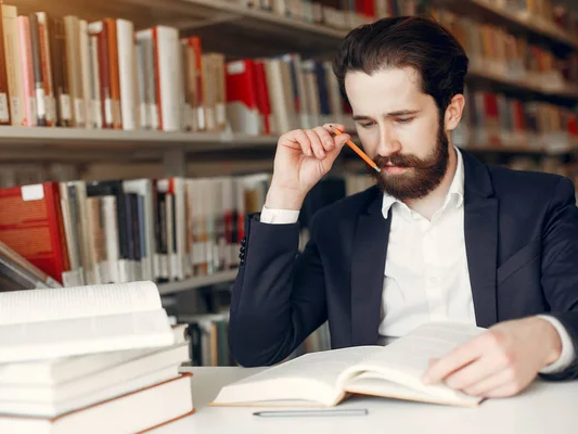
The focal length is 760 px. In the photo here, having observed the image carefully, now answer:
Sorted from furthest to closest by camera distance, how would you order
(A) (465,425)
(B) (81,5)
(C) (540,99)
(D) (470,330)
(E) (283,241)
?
(C) (540,99) → (B) (81,5) → (E) (283,241) → (D) (470,330) → (A) (465,425)

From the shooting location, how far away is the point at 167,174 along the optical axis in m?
2.45

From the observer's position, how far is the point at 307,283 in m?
1.64

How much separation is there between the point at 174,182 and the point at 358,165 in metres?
1.30

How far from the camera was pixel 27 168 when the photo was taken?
2.24m

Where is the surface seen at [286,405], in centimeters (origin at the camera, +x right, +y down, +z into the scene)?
(0, 24, 97)

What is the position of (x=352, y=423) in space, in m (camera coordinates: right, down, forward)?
(0.08, 0.25, 0.91)

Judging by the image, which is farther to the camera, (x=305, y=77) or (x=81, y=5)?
(x=305, y=77)

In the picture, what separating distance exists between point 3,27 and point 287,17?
1.07 metres

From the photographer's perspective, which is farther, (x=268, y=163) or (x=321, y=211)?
(x=268, y=163)

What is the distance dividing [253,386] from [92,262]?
2.89 ft

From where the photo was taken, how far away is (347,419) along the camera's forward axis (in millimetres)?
925

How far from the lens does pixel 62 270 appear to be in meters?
1.67

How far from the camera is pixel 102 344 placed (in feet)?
2.80

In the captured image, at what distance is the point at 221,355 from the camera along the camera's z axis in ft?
7.21

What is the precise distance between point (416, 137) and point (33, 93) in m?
0.83

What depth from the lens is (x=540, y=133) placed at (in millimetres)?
4874

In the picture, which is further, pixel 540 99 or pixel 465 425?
pixel 540 99

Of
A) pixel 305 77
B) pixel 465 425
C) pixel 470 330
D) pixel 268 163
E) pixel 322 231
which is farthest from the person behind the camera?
pixel 268 163

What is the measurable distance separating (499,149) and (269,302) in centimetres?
292

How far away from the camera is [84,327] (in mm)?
890

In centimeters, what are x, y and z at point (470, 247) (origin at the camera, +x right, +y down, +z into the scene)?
(36, 6, 149)

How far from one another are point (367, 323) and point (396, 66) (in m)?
0.54
